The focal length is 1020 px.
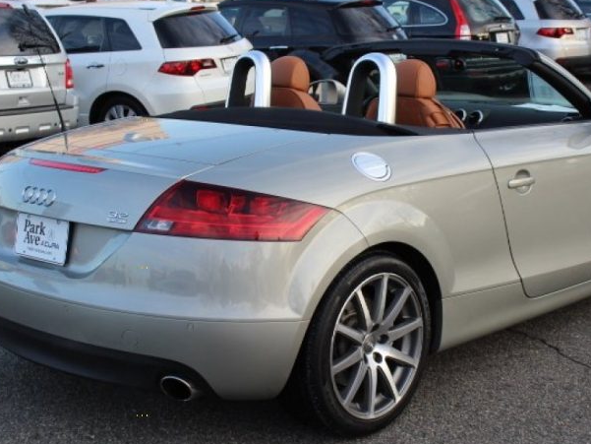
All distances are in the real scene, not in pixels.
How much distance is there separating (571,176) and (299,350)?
183cm

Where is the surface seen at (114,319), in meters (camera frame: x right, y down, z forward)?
(-0.62, 0.33, 3.53)

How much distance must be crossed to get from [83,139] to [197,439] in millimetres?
1351

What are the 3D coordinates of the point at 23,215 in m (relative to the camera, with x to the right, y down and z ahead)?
(-1.04, -0.03, 3.93)

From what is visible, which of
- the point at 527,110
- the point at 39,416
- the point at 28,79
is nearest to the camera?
the point at 39,416

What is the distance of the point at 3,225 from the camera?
13.3 ft

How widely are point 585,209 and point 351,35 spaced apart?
8307mm

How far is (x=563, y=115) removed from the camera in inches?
214

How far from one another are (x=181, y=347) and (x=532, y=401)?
162cm

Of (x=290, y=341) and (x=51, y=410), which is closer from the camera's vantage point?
(x=290, y=341)

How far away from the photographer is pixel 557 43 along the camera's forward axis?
1767 centimetres

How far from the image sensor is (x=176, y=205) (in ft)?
11.6

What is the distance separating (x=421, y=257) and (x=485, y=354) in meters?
1.03

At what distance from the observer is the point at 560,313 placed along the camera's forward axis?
5.45 meters

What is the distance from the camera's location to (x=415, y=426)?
4.00 m

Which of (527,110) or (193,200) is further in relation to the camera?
(527,110)

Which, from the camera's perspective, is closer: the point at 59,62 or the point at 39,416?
the point at 39,416

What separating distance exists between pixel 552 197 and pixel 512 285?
49 cm

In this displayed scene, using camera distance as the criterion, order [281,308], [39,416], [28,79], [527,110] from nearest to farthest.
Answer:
[281,308]
[39,416]
[527,110]
[28,79]

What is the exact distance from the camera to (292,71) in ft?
16.7

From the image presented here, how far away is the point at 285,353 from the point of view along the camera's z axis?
3514mm

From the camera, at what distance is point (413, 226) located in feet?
12.8

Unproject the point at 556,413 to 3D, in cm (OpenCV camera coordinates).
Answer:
(106, 78, 410)
